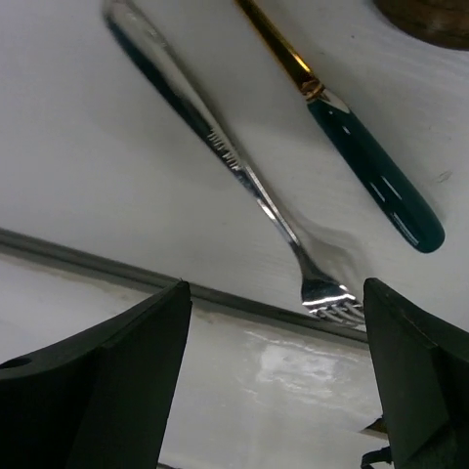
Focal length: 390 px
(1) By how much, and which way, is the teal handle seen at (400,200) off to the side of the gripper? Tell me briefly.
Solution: Maybe 47 mm right.
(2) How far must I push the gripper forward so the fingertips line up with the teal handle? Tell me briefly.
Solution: Around 24 mm forward.
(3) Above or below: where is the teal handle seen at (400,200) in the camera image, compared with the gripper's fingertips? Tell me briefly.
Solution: The teal handle seen at (400,200) appears above the gripper's fingertips in the camera image.
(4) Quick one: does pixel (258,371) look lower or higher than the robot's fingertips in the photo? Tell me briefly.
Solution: In the photo, pixel (258,371) appears lower than the robot's fingertips.
